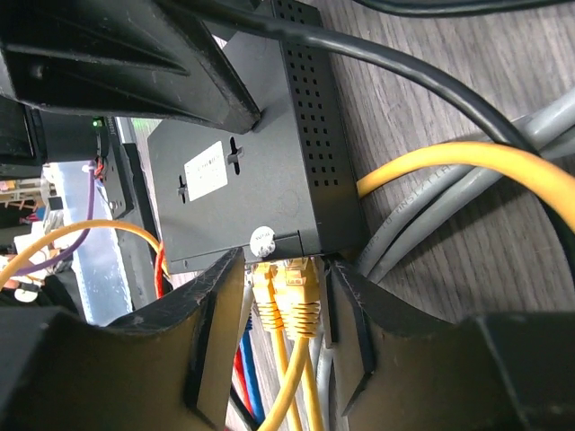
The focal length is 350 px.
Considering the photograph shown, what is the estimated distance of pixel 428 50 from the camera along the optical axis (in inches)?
4.48

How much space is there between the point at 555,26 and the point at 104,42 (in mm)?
124

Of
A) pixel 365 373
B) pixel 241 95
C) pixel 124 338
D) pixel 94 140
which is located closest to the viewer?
pixel 124 338

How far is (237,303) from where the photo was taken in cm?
13.0

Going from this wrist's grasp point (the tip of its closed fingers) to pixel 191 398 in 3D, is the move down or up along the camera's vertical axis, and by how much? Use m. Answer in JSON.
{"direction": "down", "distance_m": 0.020}

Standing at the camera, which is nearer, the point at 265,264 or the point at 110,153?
the point at 265,264

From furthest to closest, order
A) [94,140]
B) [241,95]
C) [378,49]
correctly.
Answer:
[94,140] → [241,95] → [378,49]

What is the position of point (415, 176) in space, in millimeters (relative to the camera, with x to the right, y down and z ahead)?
(45, -14, 125)

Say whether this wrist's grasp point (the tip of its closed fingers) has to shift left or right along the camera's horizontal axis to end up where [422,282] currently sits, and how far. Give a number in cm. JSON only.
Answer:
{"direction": "right", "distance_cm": 5.2}

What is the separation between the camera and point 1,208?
2.303m

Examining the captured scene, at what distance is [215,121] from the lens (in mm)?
137

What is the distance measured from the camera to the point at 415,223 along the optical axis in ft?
0.394

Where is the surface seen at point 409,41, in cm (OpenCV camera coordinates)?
(4.1, -5.9, 11.8)

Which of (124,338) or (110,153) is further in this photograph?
(110,153)

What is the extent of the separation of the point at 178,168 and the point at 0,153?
0.755 ft

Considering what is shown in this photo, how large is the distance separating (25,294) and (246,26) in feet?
2.860

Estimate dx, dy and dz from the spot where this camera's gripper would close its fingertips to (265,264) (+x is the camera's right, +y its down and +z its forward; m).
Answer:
(-0.007, 0.004, 0.006)

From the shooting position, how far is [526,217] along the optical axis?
0.100 metres

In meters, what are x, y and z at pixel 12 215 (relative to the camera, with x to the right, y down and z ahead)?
(-1.853, 0.006, 2.331)

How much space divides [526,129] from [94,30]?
123 mm

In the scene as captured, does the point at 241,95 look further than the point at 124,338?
Yes

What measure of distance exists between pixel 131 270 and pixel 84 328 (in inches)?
16.68

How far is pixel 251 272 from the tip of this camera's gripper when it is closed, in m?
0.029

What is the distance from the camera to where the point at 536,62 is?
9.3 cm

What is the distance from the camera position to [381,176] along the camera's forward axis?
5.08 inches

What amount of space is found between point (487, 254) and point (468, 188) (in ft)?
0.079

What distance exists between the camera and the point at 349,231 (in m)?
0.132
